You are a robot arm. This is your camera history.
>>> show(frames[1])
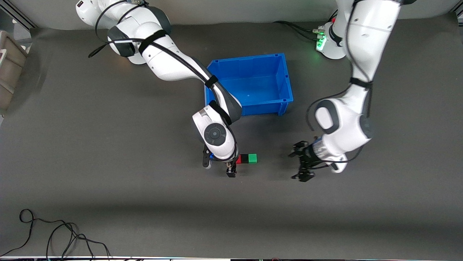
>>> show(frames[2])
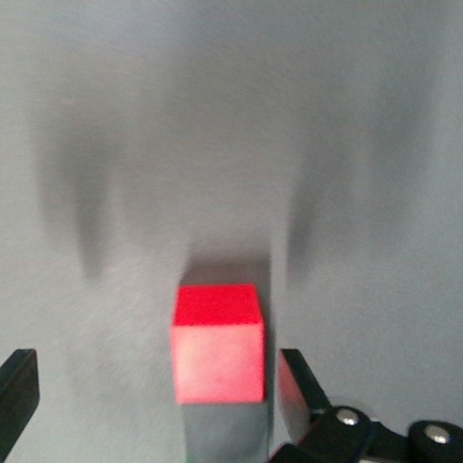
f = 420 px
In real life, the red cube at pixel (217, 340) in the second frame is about 5.0 centimeters long.
